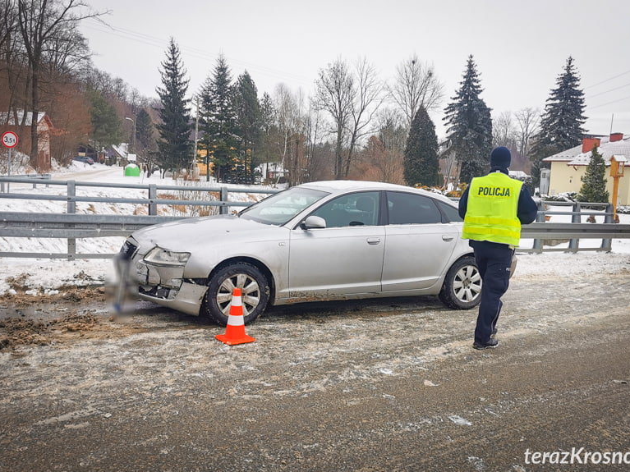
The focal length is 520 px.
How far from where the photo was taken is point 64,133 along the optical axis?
5195 cm

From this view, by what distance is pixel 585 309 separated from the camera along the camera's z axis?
24.5ft

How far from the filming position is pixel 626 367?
4966 mm

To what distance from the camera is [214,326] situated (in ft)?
18.9

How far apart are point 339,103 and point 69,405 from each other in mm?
54822

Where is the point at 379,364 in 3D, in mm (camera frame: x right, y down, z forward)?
(601, 1189, 4842)

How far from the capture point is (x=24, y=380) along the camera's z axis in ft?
13.4

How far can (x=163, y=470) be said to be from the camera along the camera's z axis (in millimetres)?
2949

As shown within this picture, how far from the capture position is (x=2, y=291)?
23.0 ft

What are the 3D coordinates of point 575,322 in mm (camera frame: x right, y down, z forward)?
(3332, 1103, 6701)

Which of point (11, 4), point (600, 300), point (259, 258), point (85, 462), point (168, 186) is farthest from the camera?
point (11, 4)

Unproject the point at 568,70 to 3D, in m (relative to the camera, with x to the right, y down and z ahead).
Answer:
(27.03, -17.69, 55.76)

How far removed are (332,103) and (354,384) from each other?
5404 centimetres

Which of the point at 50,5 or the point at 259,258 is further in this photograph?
the point at 50,5

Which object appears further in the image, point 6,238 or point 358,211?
point 6,238

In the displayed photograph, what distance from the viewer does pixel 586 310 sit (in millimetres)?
7369

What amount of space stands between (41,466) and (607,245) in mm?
14791

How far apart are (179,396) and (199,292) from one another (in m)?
1.78

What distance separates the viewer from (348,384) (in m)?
4.32

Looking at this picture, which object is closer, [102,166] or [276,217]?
[276,217]

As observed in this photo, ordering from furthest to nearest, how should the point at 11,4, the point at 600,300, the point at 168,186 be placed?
the point at 11,4, the point at 168,186, the point at 600,300

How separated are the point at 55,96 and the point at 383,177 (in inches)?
1275

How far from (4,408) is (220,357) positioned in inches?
69.7
